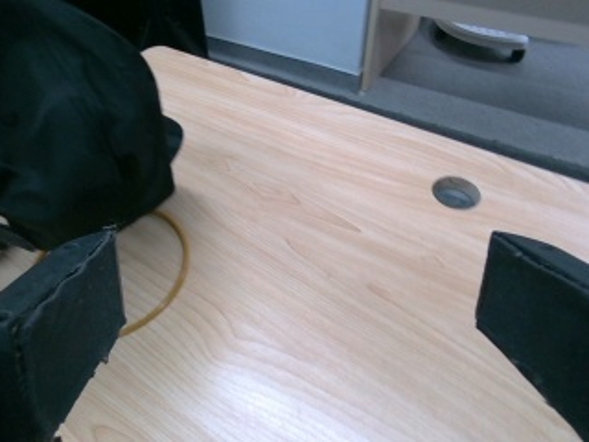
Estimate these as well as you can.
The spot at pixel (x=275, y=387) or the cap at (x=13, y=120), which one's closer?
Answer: The cap at (x=13, y=120)
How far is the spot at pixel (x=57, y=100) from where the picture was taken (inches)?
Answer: 8.2 inches
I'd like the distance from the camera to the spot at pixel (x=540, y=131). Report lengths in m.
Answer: 1.442 meters
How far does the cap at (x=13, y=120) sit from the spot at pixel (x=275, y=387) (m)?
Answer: 0.258 meters
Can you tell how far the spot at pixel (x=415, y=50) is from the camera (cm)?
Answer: 182.3 centimeters
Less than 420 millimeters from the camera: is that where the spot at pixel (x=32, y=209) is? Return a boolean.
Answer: True
